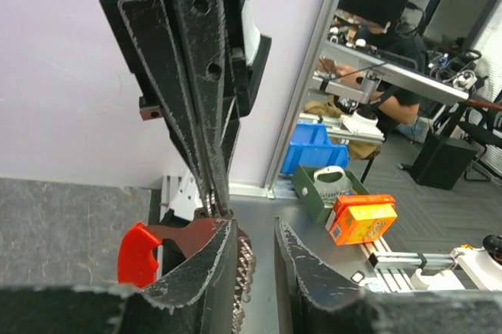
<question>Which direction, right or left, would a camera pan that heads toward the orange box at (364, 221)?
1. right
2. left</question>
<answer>1. right</answer>
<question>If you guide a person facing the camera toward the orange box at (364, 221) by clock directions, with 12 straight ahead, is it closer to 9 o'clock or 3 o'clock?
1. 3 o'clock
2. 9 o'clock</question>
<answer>2. 9 o'clock</answer>
